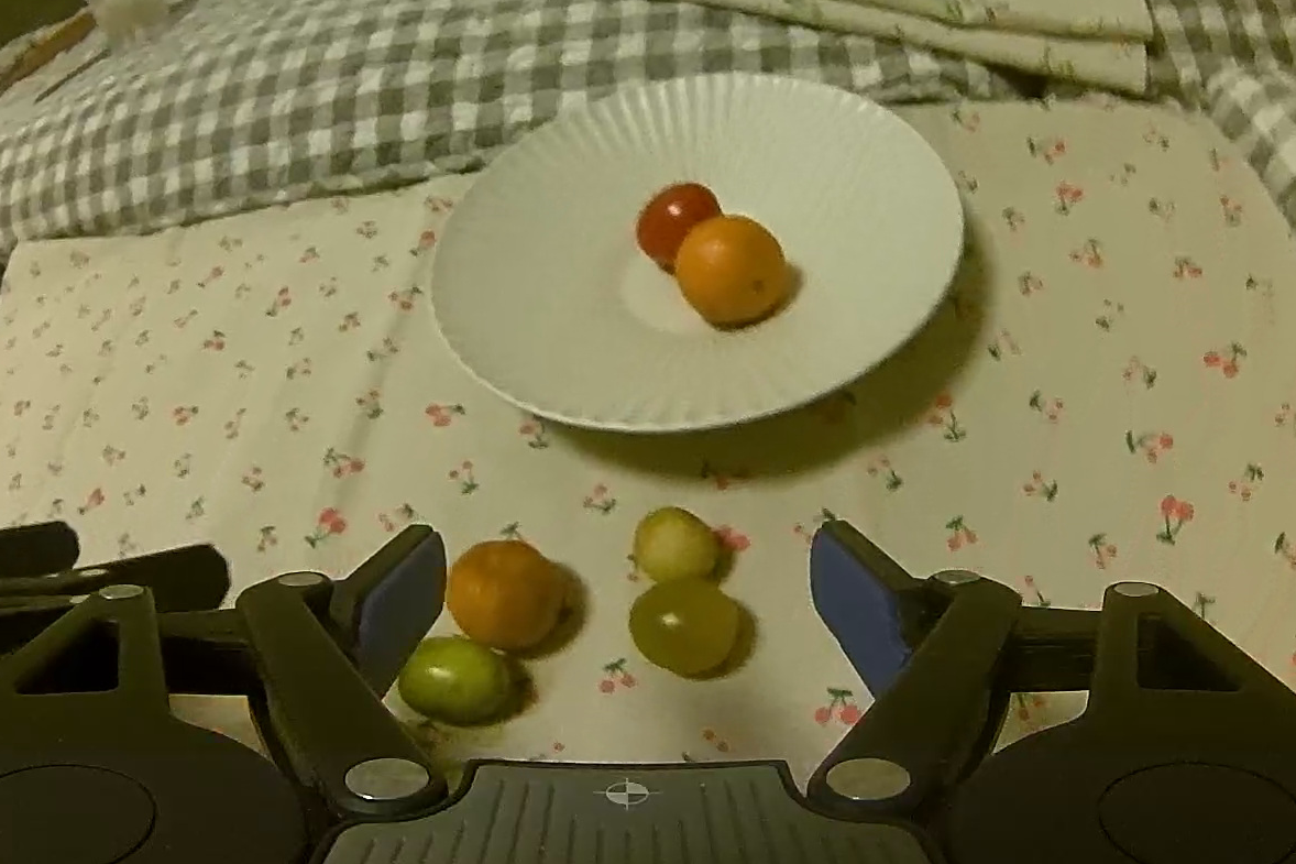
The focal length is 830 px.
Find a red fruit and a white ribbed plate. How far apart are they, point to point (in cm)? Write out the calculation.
Red fruit: pixel (673, 220), depth: about 33.2 cm
White ribbed plate: pixel (541, 242), depth: about 36.0 cm
Offset across the image: about 5.7 cm
Depth offset = 36.0 - 33.2 = 2.8 cm
Distance = sqrt(offset across the image^2 + depth offset^2) = sqrt(5.7^2 + 2.8^2) = 6.4 cm
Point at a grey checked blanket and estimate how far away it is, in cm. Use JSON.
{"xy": [299, 77], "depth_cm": 46.2}
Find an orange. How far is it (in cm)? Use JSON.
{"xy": [731, 270], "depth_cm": 30.4}
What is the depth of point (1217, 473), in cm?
22.5
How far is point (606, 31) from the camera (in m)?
0.431
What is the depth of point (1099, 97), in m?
0.351
